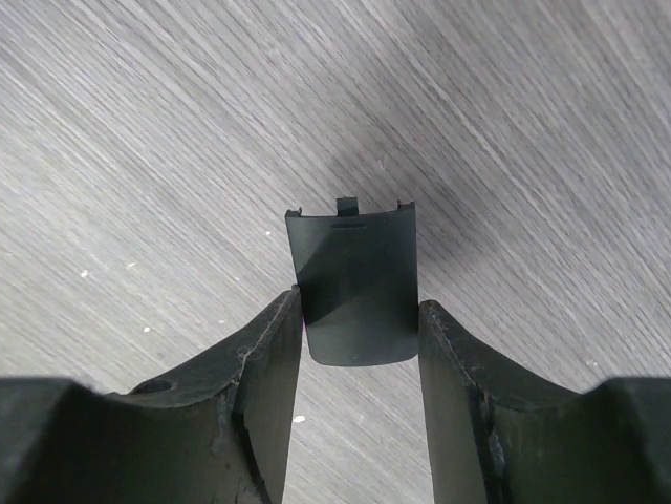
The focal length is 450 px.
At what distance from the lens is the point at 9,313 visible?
21.6cm

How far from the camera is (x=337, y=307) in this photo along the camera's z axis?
0.144 m

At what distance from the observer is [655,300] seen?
16.0 centimetres

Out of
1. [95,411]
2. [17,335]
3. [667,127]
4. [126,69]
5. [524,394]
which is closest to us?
[95,411]

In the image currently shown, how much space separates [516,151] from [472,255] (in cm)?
4.1

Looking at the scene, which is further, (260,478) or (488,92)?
(488,92)

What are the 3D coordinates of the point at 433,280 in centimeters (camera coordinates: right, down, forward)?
(3.8, 1.1, 17.2)

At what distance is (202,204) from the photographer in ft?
0.573

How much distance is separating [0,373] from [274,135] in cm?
19.2

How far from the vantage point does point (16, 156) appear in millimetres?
179

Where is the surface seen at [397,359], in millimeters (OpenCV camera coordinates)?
(21, 36, 151)

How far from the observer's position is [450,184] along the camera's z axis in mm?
155

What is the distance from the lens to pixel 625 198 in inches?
5.76

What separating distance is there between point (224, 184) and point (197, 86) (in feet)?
0.112

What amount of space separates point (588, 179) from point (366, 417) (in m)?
0.139

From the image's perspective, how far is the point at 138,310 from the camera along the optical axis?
0.203m

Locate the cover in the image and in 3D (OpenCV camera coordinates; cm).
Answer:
(355,284), at (0.7, 1.0, 13.9)
